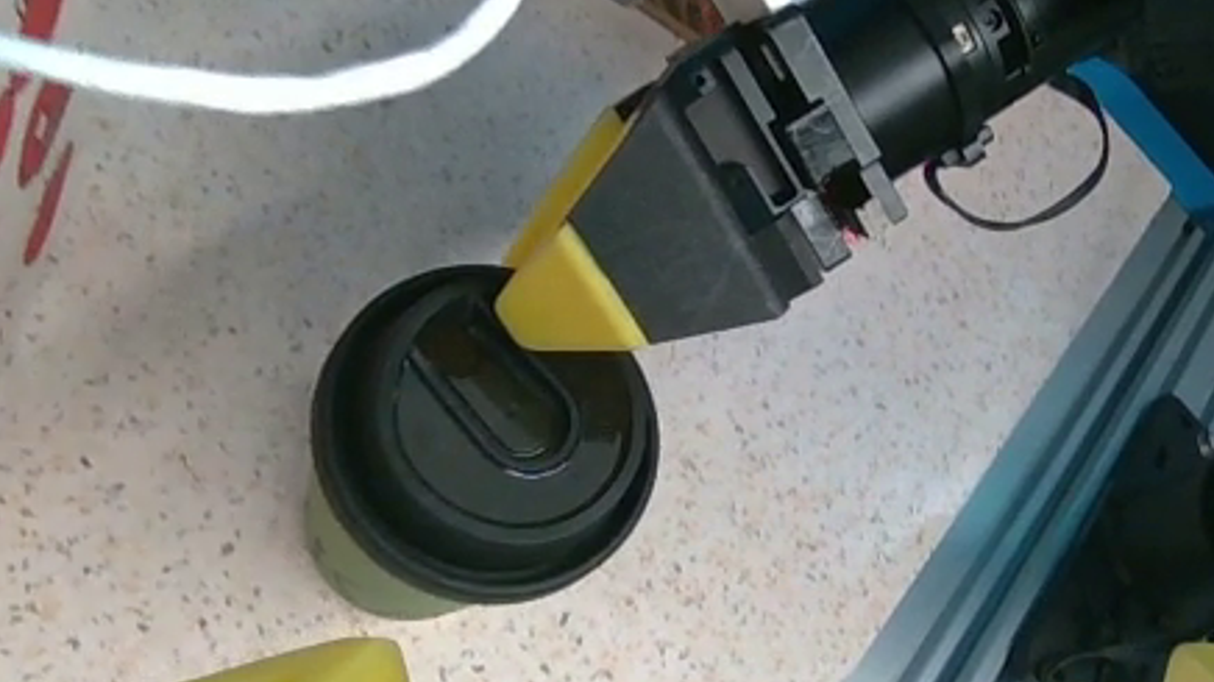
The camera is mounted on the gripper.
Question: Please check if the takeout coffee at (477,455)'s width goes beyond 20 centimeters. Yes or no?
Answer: No

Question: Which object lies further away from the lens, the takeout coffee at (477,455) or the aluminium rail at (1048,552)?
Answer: The aluminium rail sits farther back.

